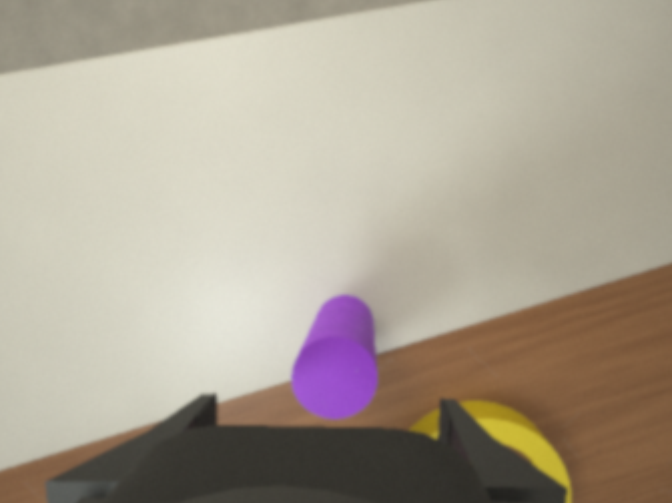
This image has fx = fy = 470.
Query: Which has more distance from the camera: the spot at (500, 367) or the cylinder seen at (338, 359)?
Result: The spot at (500, 367).
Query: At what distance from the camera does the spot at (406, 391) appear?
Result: 27.1 cm.
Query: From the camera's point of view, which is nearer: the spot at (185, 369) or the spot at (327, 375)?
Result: The spot at (327, 375).
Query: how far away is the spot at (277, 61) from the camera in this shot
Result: 26.2 cm.
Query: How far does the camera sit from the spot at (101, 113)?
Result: 27.1 cm.
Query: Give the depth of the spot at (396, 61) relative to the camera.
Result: 25.7 cm.
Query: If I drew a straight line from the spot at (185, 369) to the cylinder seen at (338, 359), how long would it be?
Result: 13.5 cm.
